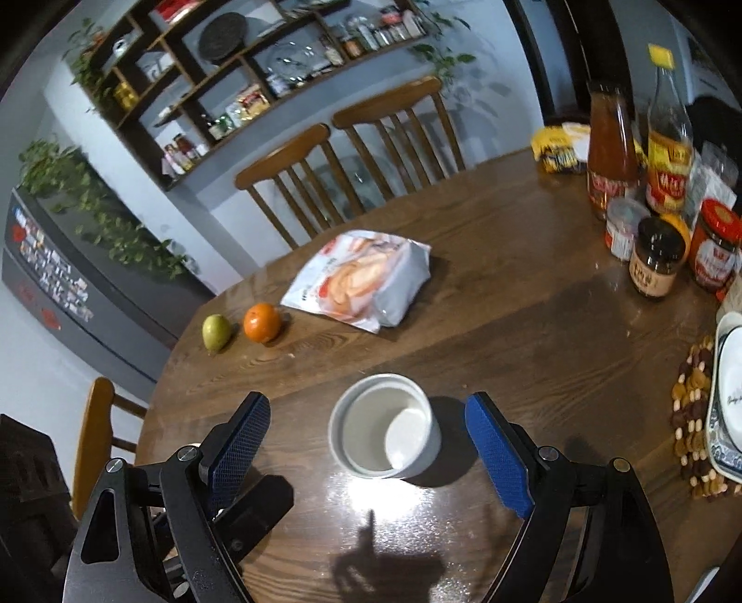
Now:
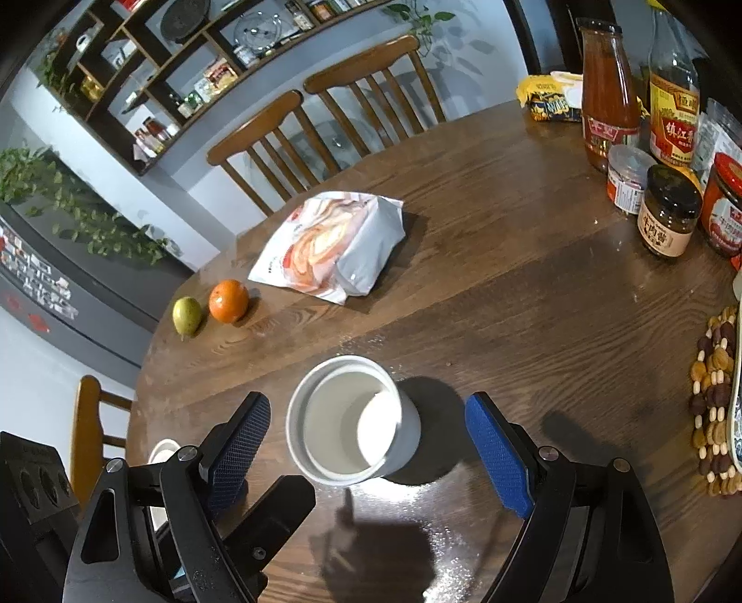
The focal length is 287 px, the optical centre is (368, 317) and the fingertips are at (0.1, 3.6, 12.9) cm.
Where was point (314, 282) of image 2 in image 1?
[350, 312]
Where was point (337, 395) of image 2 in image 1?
[372, 408]
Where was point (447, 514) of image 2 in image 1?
[456, 514]
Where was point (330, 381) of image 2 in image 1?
[368, 395]
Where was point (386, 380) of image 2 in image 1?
[418, 395]
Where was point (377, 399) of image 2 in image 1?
[405, 413]
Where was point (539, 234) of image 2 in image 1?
[544, 278]
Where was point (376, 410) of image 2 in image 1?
[404, 422]
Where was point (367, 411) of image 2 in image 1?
[395, 423]
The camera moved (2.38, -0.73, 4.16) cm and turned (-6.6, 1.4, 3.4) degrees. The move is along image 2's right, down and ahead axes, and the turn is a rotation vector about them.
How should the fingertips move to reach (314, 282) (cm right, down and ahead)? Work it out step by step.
Match in image 1: (350, 312)
Lens distortion: small
With the camera's turn undone = (350, 312) rotated by (6.6, -1.4, -3.4) degrees = (342, 280)
Disparity in x = 342 - 314 = 28 px
Pixels from centre = 342 - 368 = -26 px
Depth = (focal length · move right - pixels from centre · move ahead) / disparity = (287 · 2.38 - (-26) · 4.16) / 28 = (683.06 - (-108.16)) / 28 = 791.22 / 28 = 28.3 cm
Right of the camera ≈ -5.5 cm
Down from the camera ≈ -3.5 cm
Offset = (right, down, depth) - fingertips = (-5.5, -3.5, 28.3) - (0.1, 3.6, 12.9) = (-5.6, -7.1, 15.4) cm
Is that point where the fingertips would close? no
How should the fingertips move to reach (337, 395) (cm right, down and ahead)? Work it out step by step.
Match in image 1: (372, 408)
Lens distortion: small
With the camera's turn undone = (372, 408) rotated by (6.6, -1.4, -3.4) degrees = (369, 373)
Disparity in x = 369 - 337 = 32 px
Pixels from centre = 369 - 368 = 1 px
Depth = (focal length · move right - pixels from centre · move ahead) / disparity = (287 · 2.38 - 1 · 4.16) / 32 = (683.06 - 4.16) / 32 = 678.9 / 32 = 21.2 cm
Right of the camera ≈ -2.4 cm
Down from the camera ≈ 6.0 cm
Offset = (right, down, depth) - fingertips = (-2.4, 6.0, 21.2) - (0.1, 3.6, 12.9) = (-2.5, 2.4, 8.3) cm
Is that point where the fingertips would close? no
